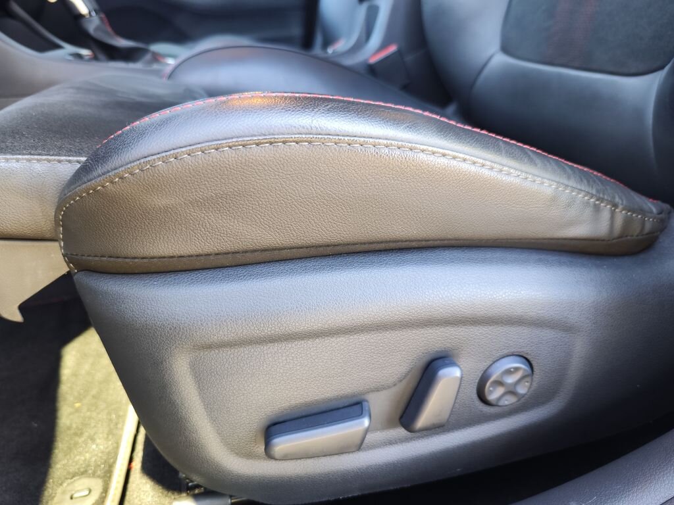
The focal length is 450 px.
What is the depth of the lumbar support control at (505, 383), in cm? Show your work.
Opposite edges: (478, 382), (532, 382)
Physical span ≈ 4.3 cm
Span in pixels = 532 − 478 = 54 px
Distance = focal length × physical span / span in pixels = 450 × 4.3 / 54 = 35.8 cm
